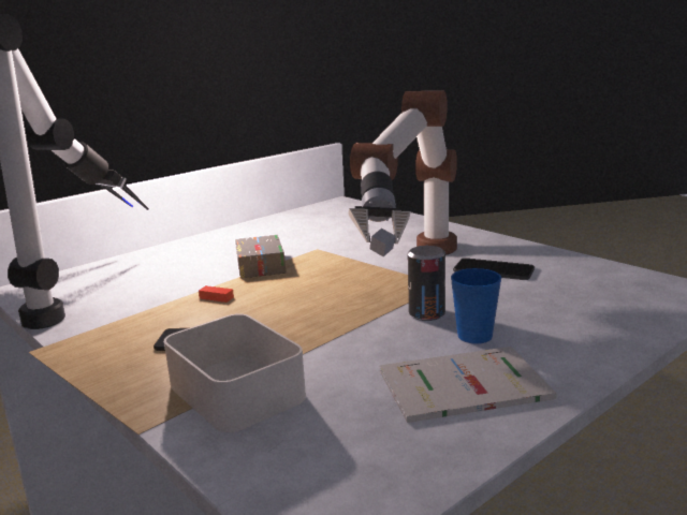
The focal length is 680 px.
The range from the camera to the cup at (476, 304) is 108.7 centimetres.
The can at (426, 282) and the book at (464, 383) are 24.4 centimetres apart.
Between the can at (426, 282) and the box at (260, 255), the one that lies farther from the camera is the box.
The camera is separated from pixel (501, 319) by 120.3 centimetres.
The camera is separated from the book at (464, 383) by 98.4 centimetres.
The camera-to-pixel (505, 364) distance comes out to 103.2 centimetres.
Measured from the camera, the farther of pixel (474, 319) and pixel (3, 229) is pixel (3, 229).
